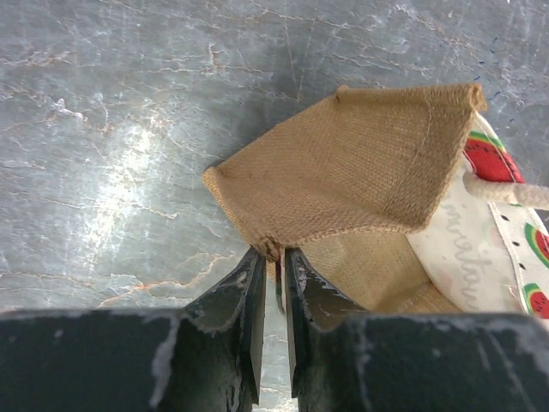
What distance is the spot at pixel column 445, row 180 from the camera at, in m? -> 0.149 meters.
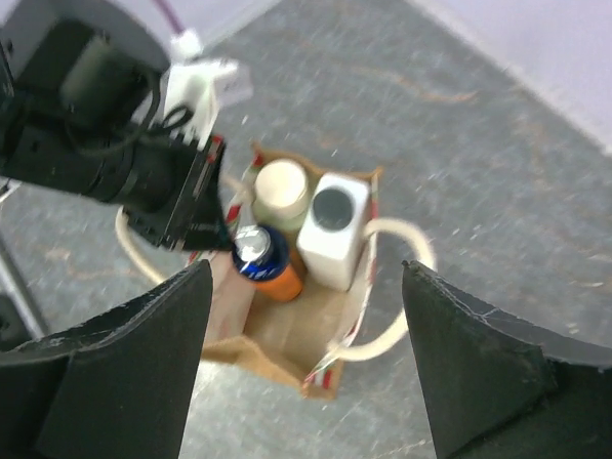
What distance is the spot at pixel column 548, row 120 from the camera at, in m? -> 0.528 meters.
